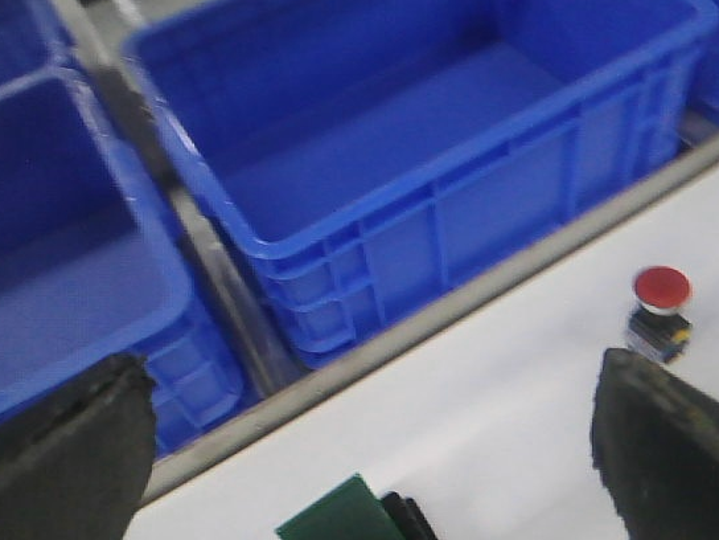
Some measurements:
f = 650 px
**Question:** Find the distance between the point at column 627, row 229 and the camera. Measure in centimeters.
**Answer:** 60.6 centimeters

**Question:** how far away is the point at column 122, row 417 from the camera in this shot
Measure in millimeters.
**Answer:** 92 millimeters

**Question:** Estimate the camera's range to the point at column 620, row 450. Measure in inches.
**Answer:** 3.8 inches

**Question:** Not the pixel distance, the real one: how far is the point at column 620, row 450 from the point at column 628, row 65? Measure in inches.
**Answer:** 17.7 inches

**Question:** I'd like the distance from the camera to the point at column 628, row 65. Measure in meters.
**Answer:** 0.476 meters

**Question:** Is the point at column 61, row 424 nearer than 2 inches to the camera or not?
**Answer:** nope

